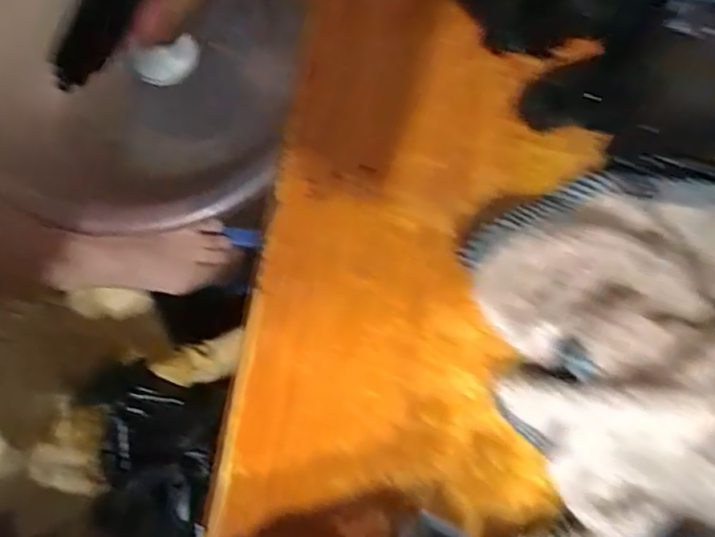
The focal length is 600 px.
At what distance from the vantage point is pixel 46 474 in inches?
20.35

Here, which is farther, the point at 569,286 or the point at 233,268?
the point at 233,268

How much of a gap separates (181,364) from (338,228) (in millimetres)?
383

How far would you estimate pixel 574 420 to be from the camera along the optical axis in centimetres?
18.6

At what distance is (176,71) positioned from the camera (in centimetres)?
57.7

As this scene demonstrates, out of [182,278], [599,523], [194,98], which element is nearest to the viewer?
[599,523]

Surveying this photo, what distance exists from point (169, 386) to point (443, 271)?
45.7 cm

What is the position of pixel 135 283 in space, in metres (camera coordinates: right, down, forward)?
(-0.185, 0.013, 0.492)

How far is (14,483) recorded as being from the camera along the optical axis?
48.6cm

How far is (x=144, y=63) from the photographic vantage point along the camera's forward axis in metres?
0.568

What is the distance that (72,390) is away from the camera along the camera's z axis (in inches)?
21.54

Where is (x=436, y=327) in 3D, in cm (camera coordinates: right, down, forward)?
(2.8, 2.2, 22.0)

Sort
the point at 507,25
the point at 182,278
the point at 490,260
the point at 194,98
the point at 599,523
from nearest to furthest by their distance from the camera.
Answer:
1. the point at 599,523
2. the point at 490,260
3. the point at 507,25
4. the point at 182,278
5. the point at 194,98

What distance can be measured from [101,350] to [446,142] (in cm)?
45.8

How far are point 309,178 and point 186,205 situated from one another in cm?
27.3

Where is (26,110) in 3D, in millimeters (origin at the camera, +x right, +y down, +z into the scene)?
(-320, -152, 570)

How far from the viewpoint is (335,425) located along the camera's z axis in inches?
8.22

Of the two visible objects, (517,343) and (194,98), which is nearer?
(517,343)

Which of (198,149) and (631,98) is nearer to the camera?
(631,98)

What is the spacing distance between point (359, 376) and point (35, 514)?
0.443 m

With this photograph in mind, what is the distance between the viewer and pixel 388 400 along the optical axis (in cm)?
21.2

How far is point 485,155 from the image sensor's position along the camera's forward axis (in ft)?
0.790
